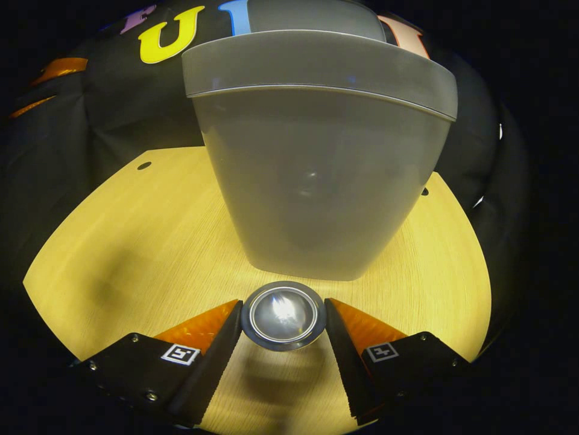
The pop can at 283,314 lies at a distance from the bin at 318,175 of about 4.2 inches.
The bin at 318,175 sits 4.6 inches from the camera.
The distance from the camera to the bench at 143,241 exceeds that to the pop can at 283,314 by 6.1 inches.
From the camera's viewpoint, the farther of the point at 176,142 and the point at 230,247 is the point at 176,142.
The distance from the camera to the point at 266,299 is 4.9 inches.
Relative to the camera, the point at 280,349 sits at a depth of 4.0 inches.
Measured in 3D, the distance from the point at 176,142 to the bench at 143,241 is 17.5 inches.
